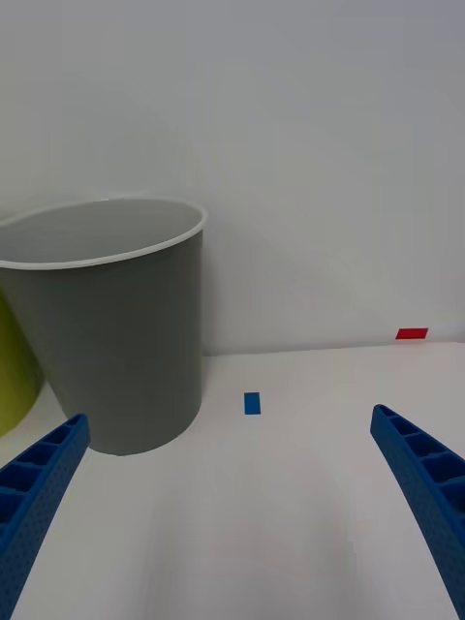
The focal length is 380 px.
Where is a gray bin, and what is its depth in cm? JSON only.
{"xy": [121, 358], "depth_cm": 33.4}
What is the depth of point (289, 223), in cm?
46.6
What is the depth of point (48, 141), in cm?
41.4
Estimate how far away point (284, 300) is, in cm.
52.3
